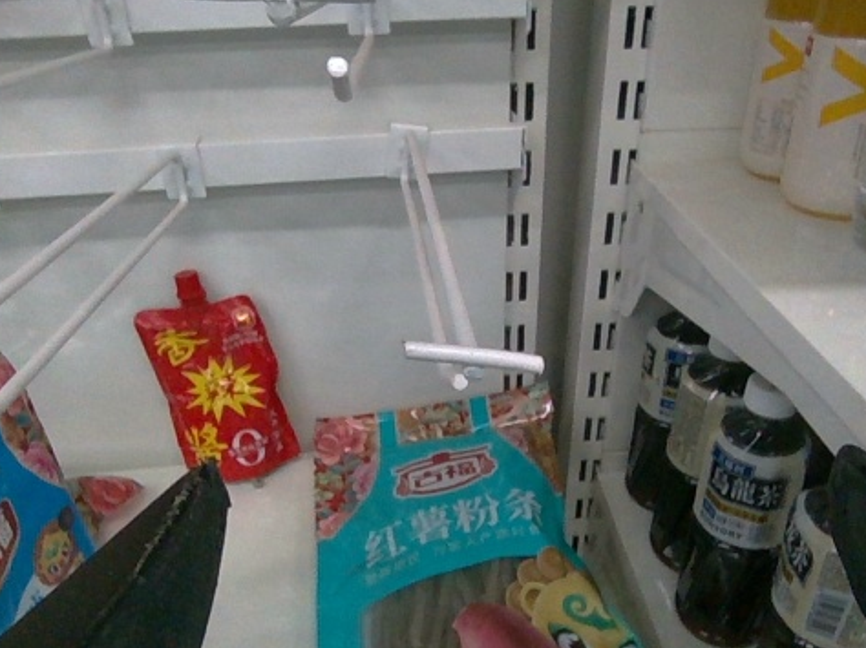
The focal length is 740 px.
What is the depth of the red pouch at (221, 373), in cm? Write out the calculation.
True size ≈ 9.0 cm
Edges: (164, 394), (274, 354)
Size in the image = sqrt((274 - 164)^2 + (394 - 354)^2) = 117 px
Depth = focal length * true size / size in the image = 740 * 9.0 / 117 = 56.9 cm
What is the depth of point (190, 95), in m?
0.471
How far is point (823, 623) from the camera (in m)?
0.397
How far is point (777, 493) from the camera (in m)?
0.445
